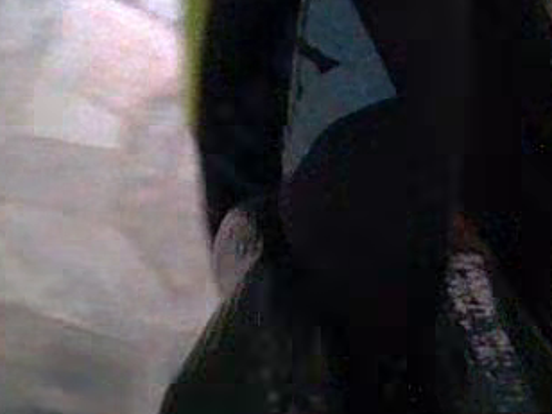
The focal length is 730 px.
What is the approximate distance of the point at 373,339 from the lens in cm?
6.3

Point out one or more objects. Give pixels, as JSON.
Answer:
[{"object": "dark cloth", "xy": [382, 110]}]

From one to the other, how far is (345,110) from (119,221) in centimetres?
93.3

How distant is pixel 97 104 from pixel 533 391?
111.1 cm

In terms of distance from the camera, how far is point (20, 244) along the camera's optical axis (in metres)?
0.948

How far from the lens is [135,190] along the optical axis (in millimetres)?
1008

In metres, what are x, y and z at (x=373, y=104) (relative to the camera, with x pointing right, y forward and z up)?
(0.009, 0.066, 0.009)

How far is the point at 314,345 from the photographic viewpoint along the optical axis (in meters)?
0.061

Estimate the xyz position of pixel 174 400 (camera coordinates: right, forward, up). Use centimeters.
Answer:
(-0.8, 6.2, -1.6)

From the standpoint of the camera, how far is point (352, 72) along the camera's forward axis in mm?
68

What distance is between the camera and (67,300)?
2.959 ft

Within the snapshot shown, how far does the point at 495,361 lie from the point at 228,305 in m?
0.023

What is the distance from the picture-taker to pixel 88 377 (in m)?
0.845

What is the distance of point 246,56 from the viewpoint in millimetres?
96
